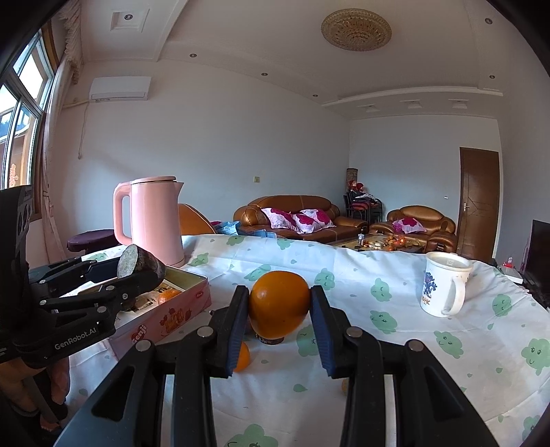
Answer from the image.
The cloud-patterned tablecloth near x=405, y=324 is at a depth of 1ft.
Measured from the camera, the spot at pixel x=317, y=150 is 13ft away.
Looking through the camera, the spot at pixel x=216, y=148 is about 9ft away.
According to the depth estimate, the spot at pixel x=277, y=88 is 10ft from the camera.
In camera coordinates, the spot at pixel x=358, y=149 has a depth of 14ft.
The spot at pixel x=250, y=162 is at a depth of 10ft.
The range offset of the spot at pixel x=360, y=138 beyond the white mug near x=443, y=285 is 13ft.
